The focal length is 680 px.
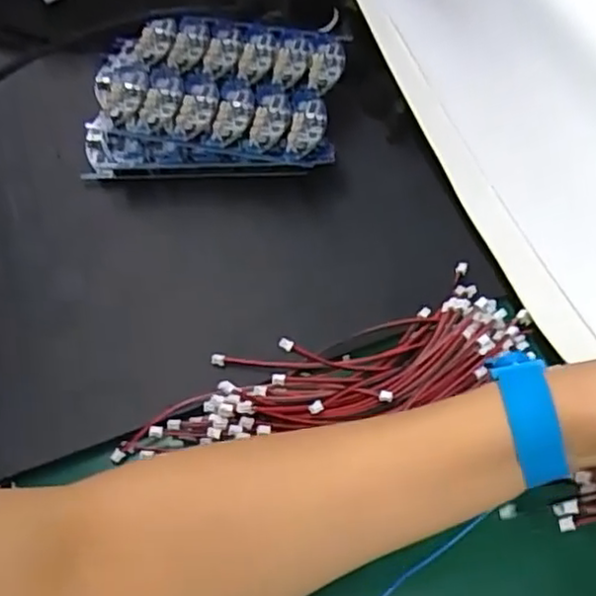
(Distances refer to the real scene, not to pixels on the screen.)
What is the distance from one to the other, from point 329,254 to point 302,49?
0.180m

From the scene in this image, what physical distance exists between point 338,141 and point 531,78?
295mm

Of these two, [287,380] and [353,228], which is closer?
[287,380]

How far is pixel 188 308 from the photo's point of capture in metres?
0.445

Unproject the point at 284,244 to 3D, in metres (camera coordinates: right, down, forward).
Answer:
(-0.008, -0.035, 0.480)

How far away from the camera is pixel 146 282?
0.464m

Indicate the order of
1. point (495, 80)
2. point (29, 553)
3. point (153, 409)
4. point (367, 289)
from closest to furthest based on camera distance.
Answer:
point (29, 553) → point (153, 409) → point (367, 289) → point (495, 80)

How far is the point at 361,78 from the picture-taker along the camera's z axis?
0.566 m

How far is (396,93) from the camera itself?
21.71 inches

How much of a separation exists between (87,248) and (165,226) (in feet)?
0.182

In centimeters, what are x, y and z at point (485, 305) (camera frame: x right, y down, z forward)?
(11.5, 0.6, 40.9)

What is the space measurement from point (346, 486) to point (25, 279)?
0.979 ft

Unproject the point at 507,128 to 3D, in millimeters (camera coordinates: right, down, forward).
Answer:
(231, -181, 760)

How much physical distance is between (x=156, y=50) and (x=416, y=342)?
1.044ft

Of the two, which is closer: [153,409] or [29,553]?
[29,553]

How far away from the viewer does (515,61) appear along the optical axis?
72.0 centimetres

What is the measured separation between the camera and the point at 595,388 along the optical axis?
0.264 m

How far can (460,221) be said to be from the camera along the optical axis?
473 millimetres

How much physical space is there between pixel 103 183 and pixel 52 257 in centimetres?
7.0

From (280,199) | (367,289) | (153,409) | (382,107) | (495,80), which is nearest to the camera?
(153,409)

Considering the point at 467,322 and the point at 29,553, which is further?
the point at 467,322

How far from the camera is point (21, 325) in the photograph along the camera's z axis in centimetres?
44.9

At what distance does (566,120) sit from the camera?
73.9 cm
